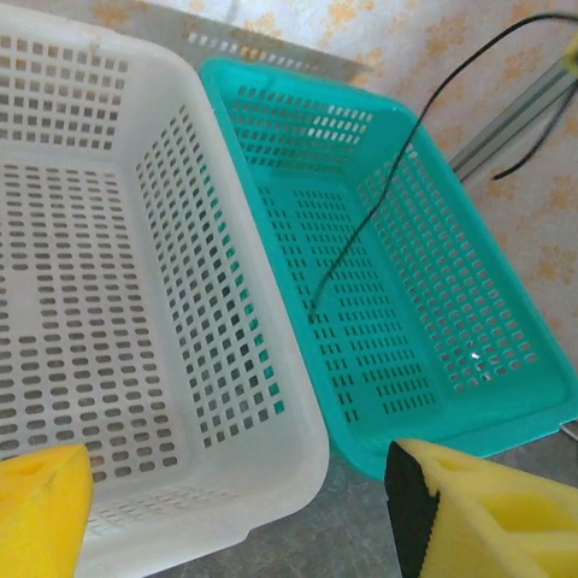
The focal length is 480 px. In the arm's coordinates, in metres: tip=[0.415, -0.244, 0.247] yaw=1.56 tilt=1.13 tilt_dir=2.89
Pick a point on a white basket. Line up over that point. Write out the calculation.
White basket: at (64, 282)
Spot straight below the gripper: (97, 544)
Gap right in the picture ~ -0.033 m
Gap up in the picture ~ 0.178 m
Picture right, in the arm's axes = (cos(yaw), sin(yaw)) = (cos(1.56), sin(1.56)) = (0.011, 1.000)
Picture up, in the arm's axes = (-sin(yaw), cos(yaw)) = (-1.000, 0.011)
Move = gap right * picture right + gap up * picture up = -0.033 * (0.011, 1.000) + 0.178 * (-1.000, 0.011) = (-0.178, -0.031) m
Target = tip + move = (0.415, -0.244) + (-0.178, -0.031) = (0.237, -0.275) m
Distance to move = sqrt((-0.178)**2 + (-0.031)**2) = 0.181 m
Lined up before the move (within 0.02 m)? 0.181 >= 0.02, so no
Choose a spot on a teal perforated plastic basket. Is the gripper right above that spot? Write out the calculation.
Teal perforated plastic basket: at (428, 343)
Spot straight below the gripper: (97, 544)
Gap right in the picture ~ 0.311 m
Gap up in the picture ~ 0.204 m
Picture right, in the arm's axes = (cos(yaw), sin(yaw)) = (cos(1.56), sin(1.56)) = (0.011, 1.000)
Picture up, in the arm's axes = (-sin(yaw), cos(yaw)) = (-1.000, 0.011)
Move = gap right * picture right + gap up * picture up = 0.311 * (0.011, 1.000) + 0.204 * (-1.000, 0.011) = (-0.201, 0.313) m
Target = tip + move = (0.415, -0.244) + (-0.201, 0.313) = (0.214, 0.069) m
Distance to move = sqrt((-0.201)**2 + 0.313**2) = 0.372 m
Lined up (within 0.02 m)? 0.372 >= 0.02, so no
